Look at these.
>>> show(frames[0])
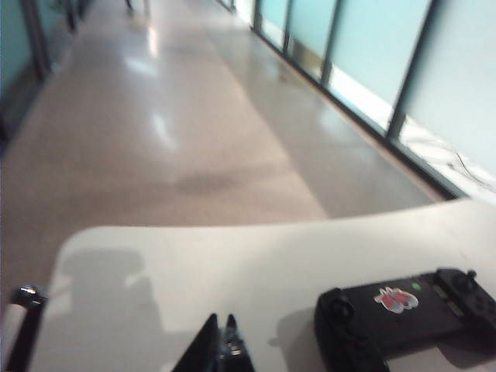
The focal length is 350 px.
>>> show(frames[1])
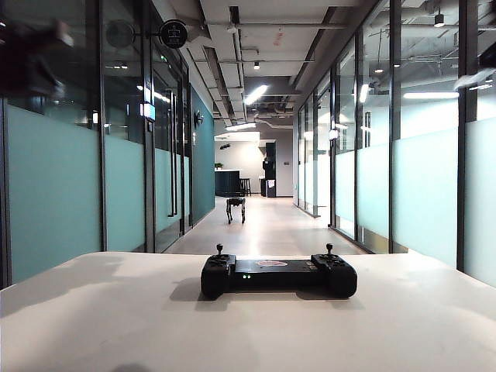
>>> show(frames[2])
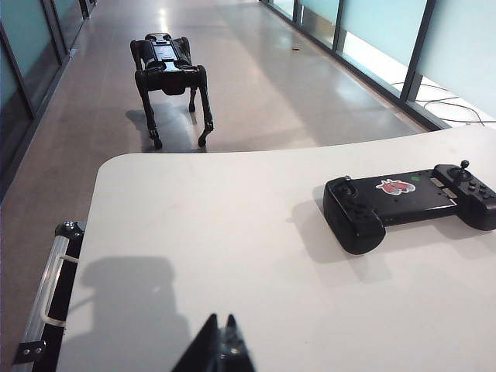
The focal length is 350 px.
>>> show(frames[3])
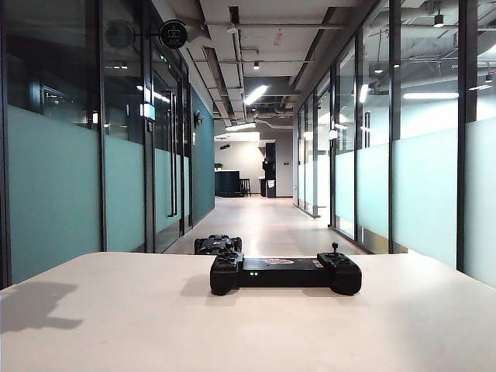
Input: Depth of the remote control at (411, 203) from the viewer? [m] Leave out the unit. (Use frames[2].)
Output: 0.448
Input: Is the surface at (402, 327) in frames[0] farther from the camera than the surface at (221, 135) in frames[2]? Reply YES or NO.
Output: NO
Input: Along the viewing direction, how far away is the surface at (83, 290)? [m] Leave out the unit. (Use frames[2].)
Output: 0.362
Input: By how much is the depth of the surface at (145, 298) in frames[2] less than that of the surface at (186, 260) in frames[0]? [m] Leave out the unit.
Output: 0.118
